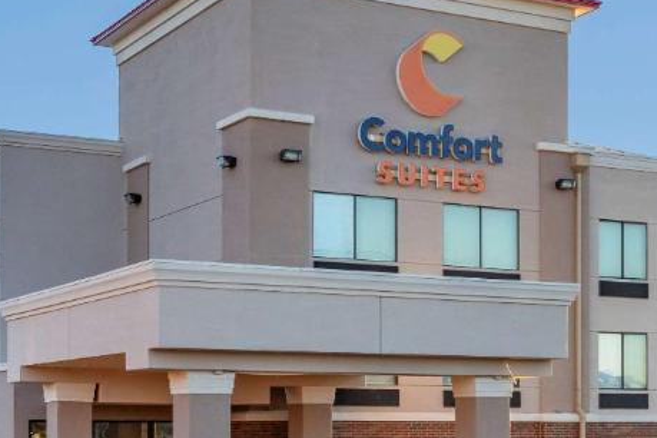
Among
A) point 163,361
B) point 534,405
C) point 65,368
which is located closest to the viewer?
point 163,361

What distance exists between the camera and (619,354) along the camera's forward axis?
1465 inches

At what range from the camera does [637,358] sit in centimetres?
3750

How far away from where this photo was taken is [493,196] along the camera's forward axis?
112 ft

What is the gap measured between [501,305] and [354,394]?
6.76 meters

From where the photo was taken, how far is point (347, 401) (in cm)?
3275

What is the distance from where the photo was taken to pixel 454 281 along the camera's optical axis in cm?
2666

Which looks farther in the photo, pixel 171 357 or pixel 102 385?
pixel 102 385

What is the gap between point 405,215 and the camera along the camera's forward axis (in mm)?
32675

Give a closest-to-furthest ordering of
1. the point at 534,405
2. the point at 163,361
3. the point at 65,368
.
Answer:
the point at 163,361, the point at 65,368, the point at 534,405

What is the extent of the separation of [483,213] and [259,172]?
6085mm

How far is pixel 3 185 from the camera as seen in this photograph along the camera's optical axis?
33954mm

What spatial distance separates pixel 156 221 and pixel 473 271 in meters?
7.50

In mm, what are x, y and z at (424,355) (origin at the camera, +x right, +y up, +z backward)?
(1745, -2484, -26400)

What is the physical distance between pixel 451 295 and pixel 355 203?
6066mm

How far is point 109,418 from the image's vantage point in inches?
1253

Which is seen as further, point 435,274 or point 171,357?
point 435,274

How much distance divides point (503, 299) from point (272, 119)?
6906 millimetres

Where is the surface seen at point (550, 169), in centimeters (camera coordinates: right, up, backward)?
(539, 120, -3507)

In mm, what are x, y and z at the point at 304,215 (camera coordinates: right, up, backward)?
(-514, 78, -31155)

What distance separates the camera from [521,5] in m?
34.5

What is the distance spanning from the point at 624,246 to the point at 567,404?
439 cm
